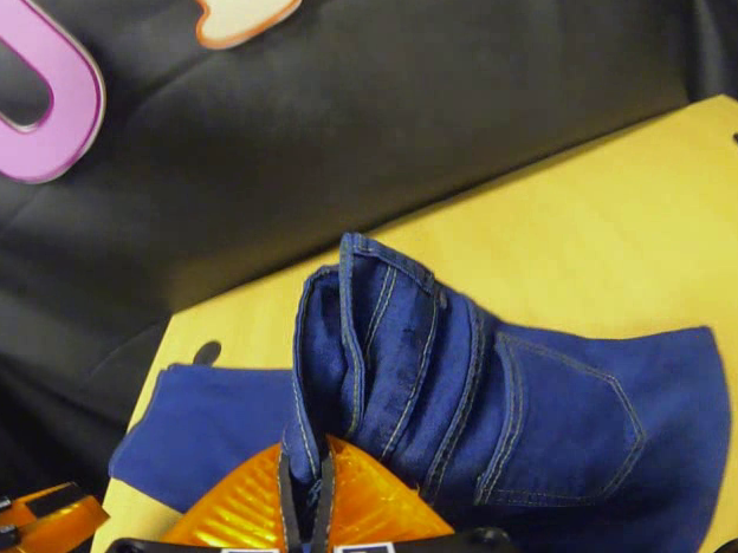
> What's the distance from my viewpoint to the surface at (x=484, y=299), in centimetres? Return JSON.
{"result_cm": 26.2}
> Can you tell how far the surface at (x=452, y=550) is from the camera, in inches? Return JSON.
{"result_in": 2.4}
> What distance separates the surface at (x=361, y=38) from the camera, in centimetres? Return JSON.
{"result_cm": 25.5}
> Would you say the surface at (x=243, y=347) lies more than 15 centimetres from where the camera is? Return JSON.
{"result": true}
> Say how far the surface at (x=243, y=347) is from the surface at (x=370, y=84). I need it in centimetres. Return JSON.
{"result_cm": 29.6}
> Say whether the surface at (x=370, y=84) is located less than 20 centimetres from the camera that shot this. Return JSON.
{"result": false}
